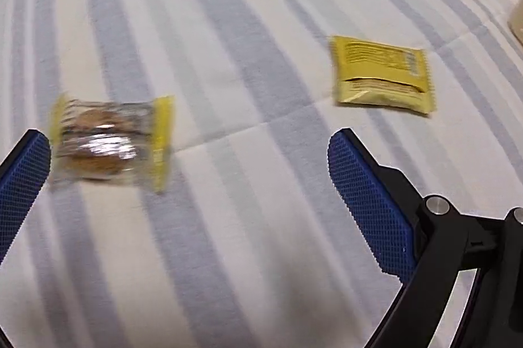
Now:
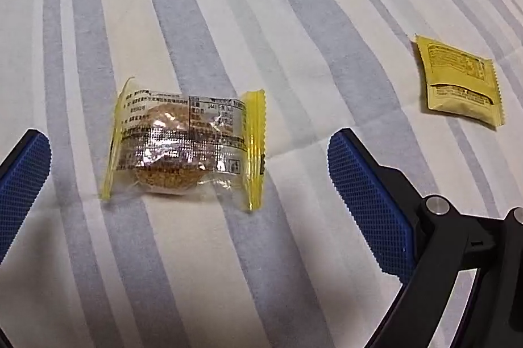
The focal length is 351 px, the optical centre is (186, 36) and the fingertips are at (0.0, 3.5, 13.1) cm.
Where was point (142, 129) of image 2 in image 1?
[71, 127]
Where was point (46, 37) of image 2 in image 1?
[13, 66]
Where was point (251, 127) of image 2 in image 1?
[160, 125]
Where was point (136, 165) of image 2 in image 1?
[66, 154]
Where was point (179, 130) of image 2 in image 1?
[100, 128]
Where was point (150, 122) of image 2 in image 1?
[77, 122]
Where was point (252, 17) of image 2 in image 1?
[175, 36]
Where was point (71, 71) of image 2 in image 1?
[30, 92]
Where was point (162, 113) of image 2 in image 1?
[87, 116]
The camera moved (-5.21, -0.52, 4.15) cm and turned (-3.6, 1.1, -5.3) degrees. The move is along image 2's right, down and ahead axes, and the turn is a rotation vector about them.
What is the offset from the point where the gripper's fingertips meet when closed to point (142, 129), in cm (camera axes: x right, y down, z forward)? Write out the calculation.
Match in image 1: (71, 127)
Lens distortion: too large to triangulate
Depth ≈ 13.6 cm
Right of the camera = (x - centre x) · depth / focal length = (142 - 186) · 13.6 / 351 = -1.7 cm
Down from the camera = (y - centre y) · depth / focal length = (129 - 36) · 13.6 / 351 = 3.6 cm
From the fingertips = (right, down, depth) - fingertips = (-1.7, 3.6, 13.6) - (0.0, 3.5, 13.1) = (-1.7, 0.1, 0.5) cm
If I closed now, would that point be between the fingertips? yes
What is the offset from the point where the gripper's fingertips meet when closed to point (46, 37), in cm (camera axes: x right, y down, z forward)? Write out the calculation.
Match in image 1: (13, 66)
Lens distortion: too large to triangulate
Depth ≈ 19.5 cm
Right of the camera ≈ -8.2 cm
Down from the camera ≈ 0.0 cm
From the fingertips = (right, down, depth) - fingertips = (-8.2, 0.0, 19.5) - (0.0, 3.5, 13.1) = (-8.2, -3.5, 6.4) cm
If I closed now, would that point be between the fingertips? no
